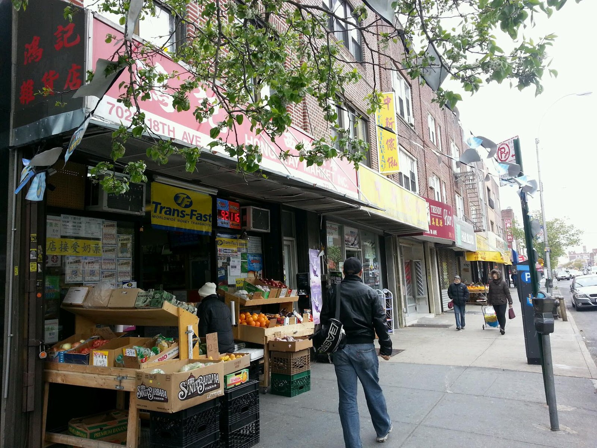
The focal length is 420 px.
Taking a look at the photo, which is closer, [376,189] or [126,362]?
[126,362]

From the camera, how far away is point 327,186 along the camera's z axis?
788 cm

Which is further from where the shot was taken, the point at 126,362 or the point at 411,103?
the point at 411,103

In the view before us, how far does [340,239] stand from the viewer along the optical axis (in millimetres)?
11656

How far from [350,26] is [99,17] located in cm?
1225

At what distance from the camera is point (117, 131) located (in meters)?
3.88

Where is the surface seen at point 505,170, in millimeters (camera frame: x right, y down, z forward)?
(2837, -734, 5797)

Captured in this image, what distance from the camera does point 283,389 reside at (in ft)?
21.4

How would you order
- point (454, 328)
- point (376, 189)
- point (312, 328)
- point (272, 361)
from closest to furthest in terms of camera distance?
point (272, 361), point (312, 328), point (376, 189), point (454, 328)

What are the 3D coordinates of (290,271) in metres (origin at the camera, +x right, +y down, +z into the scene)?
(-0.17, 1.08, 9.52)

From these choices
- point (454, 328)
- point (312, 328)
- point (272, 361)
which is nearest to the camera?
point (272, 361)

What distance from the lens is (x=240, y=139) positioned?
242 inches

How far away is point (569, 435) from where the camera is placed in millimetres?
4746

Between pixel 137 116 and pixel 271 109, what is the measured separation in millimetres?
1301

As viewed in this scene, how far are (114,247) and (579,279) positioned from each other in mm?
23685

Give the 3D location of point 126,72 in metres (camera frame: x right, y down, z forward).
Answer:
(-1.87, -1.65, 4.61)

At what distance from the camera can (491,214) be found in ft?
140

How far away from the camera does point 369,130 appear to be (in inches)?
541

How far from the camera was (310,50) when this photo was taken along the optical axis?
26.9 ft

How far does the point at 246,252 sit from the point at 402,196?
595 cm

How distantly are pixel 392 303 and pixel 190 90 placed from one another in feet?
35.7

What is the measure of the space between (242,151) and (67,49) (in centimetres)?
200

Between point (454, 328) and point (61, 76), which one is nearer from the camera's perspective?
point (61, 76)
